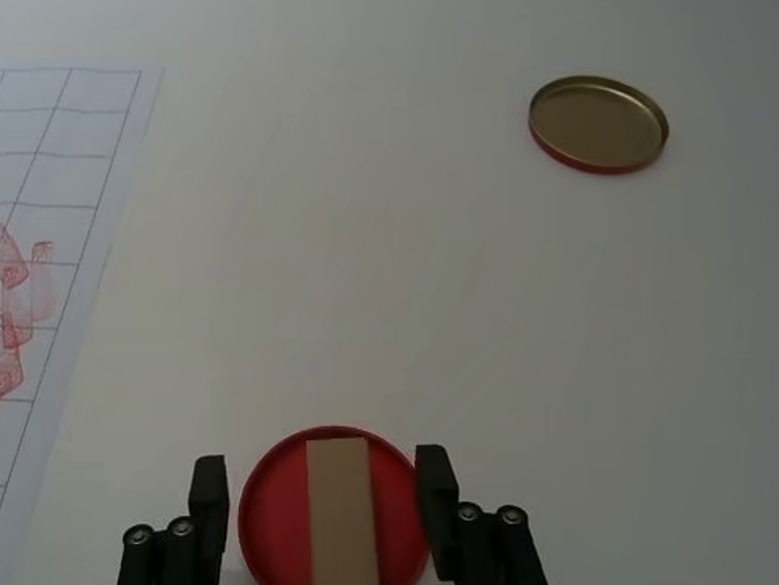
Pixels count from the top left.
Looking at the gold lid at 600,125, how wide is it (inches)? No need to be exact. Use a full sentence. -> The gold lid at 600,125 measures 3 in across.
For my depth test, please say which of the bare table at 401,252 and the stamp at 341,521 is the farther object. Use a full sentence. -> Comparing the bare table at 401,252 with the stamp at 341,521, the object at greater depth is the bare table.
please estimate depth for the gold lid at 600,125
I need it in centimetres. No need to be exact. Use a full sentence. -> From the viewpoint of this photo, the gold lid at 600,125 is 30 cm away.
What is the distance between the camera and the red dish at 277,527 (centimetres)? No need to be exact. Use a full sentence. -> Seen from the camera, the red dish at 277,527 lies at a depth of 20 cm.
